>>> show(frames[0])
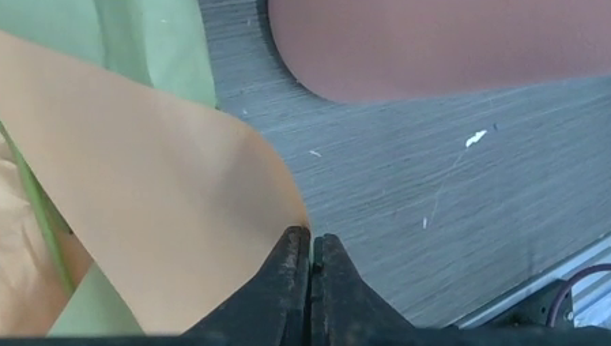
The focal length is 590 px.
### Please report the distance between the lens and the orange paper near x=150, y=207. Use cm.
17.6 centimetres

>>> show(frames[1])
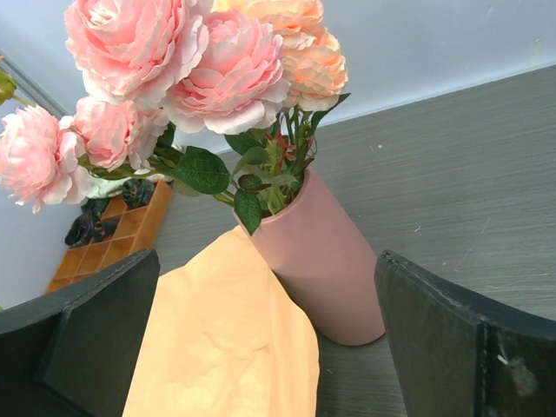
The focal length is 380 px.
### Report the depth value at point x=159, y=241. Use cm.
86.7 centimetres

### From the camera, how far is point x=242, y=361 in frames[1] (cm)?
57.2 centimetres

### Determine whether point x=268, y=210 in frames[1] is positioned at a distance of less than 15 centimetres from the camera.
No

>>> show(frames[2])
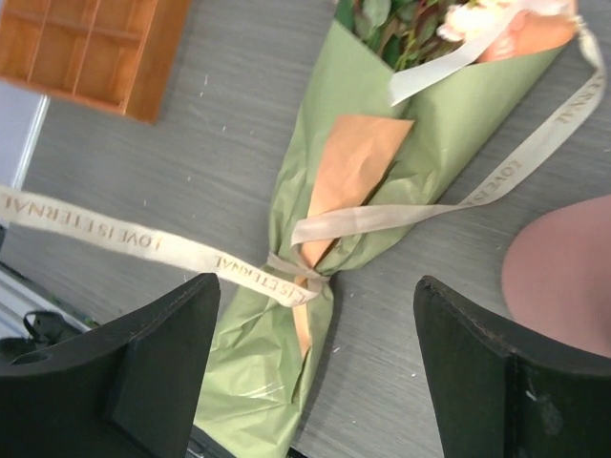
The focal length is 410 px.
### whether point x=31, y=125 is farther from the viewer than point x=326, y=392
Yes

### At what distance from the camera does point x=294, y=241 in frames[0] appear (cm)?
12.9 centimetres

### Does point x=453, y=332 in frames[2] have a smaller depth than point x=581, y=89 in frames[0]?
Yes

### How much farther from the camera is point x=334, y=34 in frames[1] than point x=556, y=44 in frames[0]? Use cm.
46.7 centimetres

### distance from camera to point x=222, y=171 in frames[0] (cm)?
15.9 centimetres

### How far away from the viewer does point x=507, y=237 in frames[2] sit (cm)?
36.4 centimetres

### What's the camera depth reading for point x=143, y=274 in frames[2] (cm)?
51.2 centimetres

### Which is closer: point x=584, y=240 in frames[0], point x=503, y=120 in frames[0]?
Point x=503, y=120 in frames[0]

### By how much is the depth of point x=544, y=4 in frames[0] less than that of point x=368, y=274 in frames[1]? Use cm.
20.4 centimetres

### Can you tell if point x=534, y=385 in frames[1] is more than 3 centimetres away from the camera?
Yes

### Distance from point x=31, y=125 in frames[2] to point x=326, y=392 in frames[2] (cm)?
56.2 centimetres

